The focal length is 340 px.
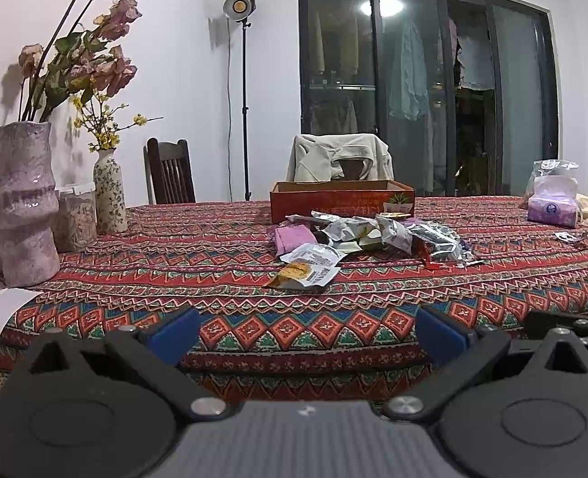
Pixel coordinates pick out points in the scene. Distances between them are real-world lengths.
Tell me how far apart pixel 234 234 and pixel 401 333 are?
1.374ft

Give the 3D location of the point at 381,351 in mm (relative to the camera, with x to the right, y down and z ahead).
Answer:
(77, 101, 284)

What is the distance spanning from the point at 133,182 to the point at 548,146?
300.1 cm

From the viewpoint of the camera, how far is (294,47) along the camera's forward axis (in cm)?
198.6

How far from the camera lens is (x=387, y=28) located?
2.17 metres

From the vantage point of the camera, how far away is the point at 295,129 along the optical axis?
6.928 feet

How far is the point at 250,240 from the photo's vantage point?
59.6 cm

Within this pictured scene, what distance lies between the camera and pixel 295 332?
29.5 centimetres

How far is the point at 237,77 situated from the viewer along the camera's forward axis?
1.93 meters

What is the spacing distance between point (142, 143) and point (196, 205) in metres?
0.32

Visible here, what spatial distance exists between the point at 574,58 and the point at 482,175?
1.81m

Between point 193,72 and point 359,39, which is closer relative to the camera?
point 193,72

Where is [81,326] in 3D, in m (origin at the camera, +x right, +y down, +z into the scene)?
(-0.221, 0.092, 0.292)

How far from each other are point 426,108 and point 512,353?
290.2 centimetres

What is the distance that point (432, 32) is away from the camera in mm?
2130

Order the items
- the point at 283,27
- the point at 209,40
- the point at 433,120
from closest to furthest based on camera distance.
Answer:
the point at 209,40
the point at 283,27
the point at 433,120

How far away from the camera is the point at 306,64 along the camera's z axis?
212.8 centimetres

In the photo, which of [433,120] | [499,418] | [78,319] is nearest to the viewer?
[499,418]

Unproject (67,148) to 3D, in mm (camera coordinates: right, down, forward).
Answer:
(-517, -199, 623)

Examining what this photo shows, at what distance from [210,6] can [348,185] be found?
1630 millimetres

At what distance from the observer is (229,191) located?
211.1 cm

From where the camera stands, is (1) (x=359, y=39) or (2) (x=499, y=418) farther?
(1) (x=359, y=39)

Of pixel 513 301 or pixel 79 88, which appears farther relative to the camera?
pixel 79 88
